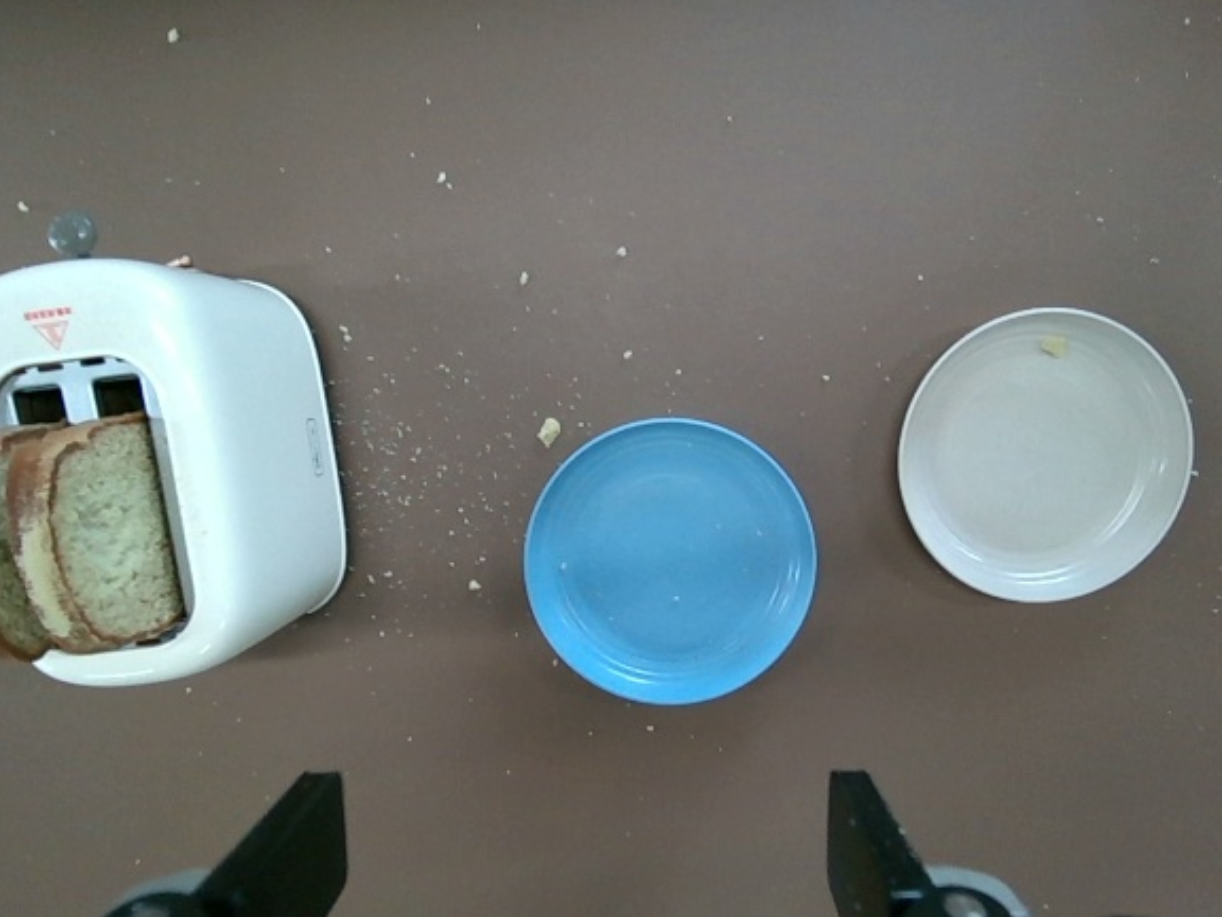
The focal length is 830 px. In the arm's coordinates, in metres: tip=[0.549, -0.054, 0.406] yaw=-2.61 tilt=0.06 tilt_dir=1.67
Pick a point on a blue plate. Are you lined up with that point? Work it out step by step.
Blue plate: at (669, 538)
Spot straight below the gripper: (641, 485)
Error right in the picture ~ 0.018 m
Error up in the picture ~ -0.036 m
Picture right, in the arm's axes = (cos(yaw), sin(yaw)) = (cos(-2.61), sin(-2.61)) = (-0.862, -0.507)
Picture up, in the arm's axes = (-sin(yaw), cos(yaw)) = (0.507, -0.862)
Move = error right * picture right + error up * picture up = 0.018 * (-0.862, -0.507) + (-0.036) * (0.507, -0.862) = (-0.034, 0.022) m
Goal = tip + move = (0.549, -0.054) + (-0.034, 0.022) = (0.515, -0.032) m
Length of the move = sqrt((-0.034)**2 + 0.022**2) = 0.040 m
Lined up (within 0.02 m)? 0.040 >= 0.02, so no
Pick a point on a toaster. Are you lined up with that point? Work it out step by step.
Toaster: at (71, 340)
Spot straight below the gripper: (641, 485)
Error right in the picture ~ -0.279 m
Error up in the picture ~ 0.101 m
Picture right, in the arm's axes = (cos(yaw), sin(yaw)) = (cos(-2.61), sin(-2.61)) = (-0.862, -0.507)
Picture up, in the arm's axes = (-sin(yaw), cos(yaw)) = (0.507, -0.862)
Move = error right * picture right + error up * picture up = -0.279 * (-0.862, -0.507) + 0.101 * (0.507, -0.862) = (0.292, 0.054) m
Goal = tip + move = (0.549, -0.054) + (0.292, 0.054) = (0.841, 0.000) m
Length of the move = sqrt(0.292**2 + 0.054**2) = 0.297 m
Lined up (within 0.02 m)? 0.297 >= 0.02, so no
